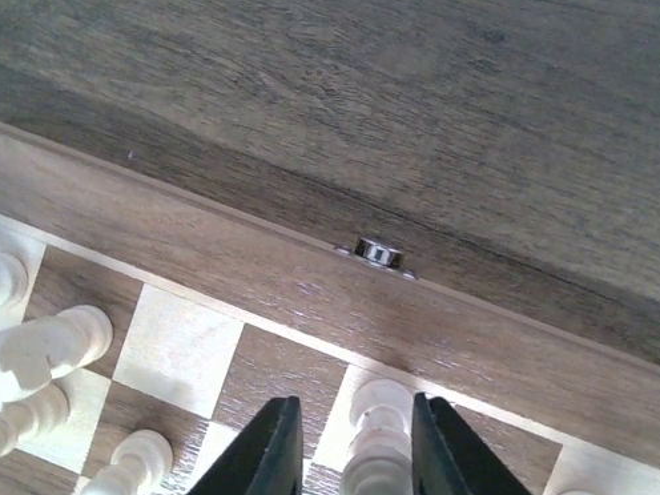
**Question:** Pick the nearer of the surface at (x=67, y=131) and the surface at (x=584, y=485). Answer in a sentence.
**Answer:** Of the surface at (x=584, y=485) and the surface at (x=67, y=131), the one nearer the lens is the surface at (x=584, y=485).

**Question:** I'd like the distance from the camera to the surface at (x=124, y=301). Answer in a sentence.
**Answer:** The surface at (x=124, y=301) has a depth from the camera of 148 mm.

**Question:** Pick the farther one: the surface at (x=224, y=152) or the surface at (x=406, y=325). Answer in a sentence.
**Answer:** Of the surface at (x=224, y=152) and the surface at (x=406, y=325), the more distant from the viewpoint is the surface at (x=224, y=152).

